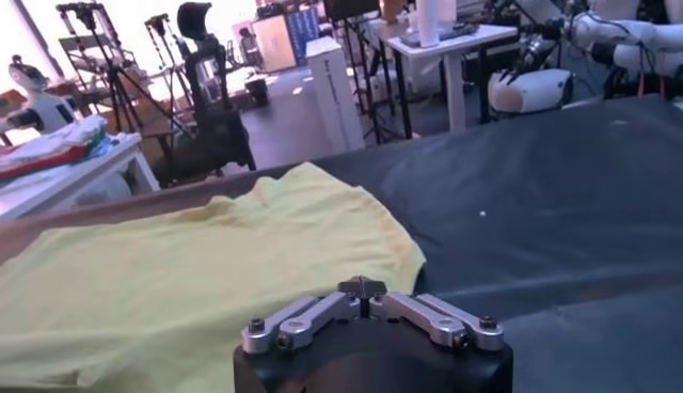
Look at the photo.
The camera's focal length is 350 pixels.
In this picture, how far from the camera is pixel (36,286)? Pixel (36,286) sits about 0.438 metres away.
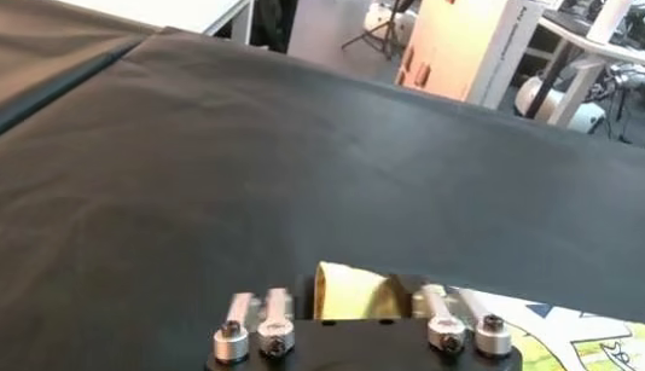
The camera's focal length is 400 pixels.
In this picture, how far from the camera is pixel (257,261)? Pixel (257,261) sits about 0.247 metres away.
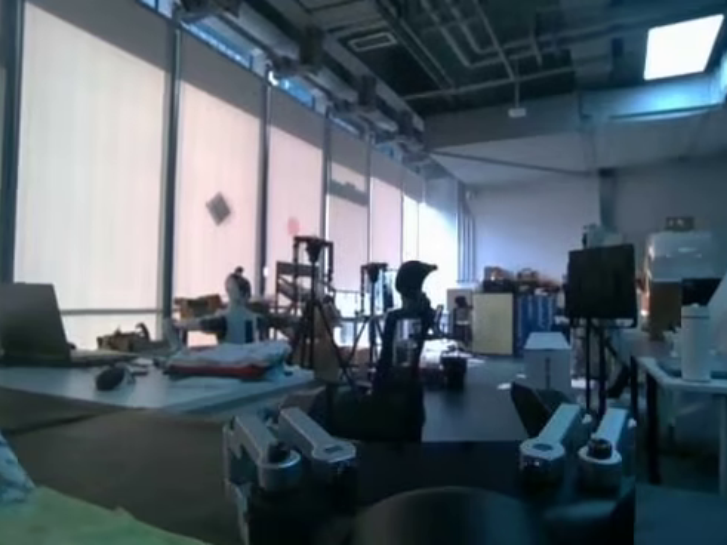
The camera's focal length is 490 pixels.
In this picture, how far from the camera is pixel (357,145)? Pixel (357,145) sits about 7.228 metres away.
